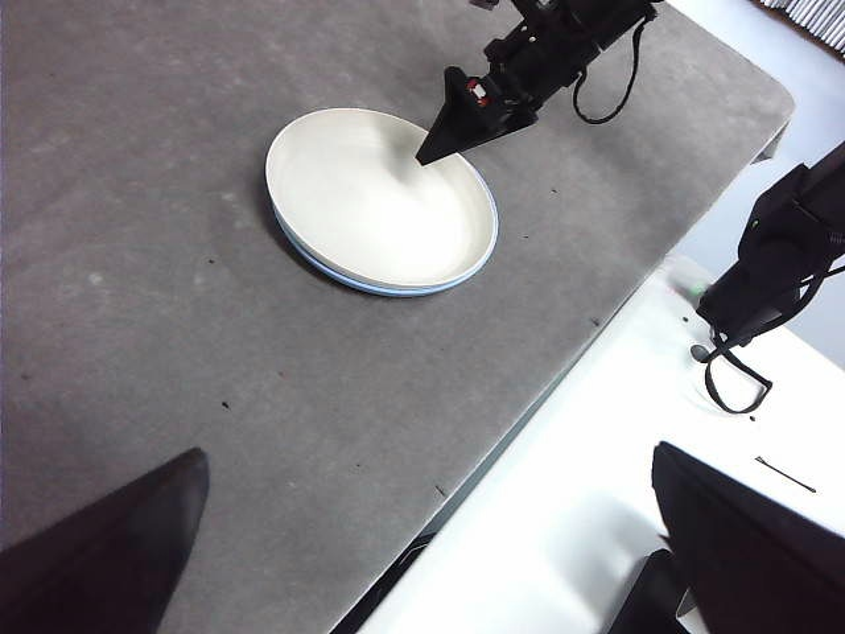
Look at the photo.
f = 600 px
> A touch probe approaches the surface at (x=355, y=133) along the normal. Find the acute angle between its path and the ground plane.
58°
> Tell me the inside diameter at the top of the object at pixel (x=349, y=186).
20 centimeters
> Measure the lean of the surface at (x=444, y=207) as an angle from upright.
86°
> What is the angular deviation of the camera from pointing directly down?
36°
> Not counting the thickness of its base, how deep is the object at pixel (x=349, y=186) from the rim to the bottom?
2 centimeters
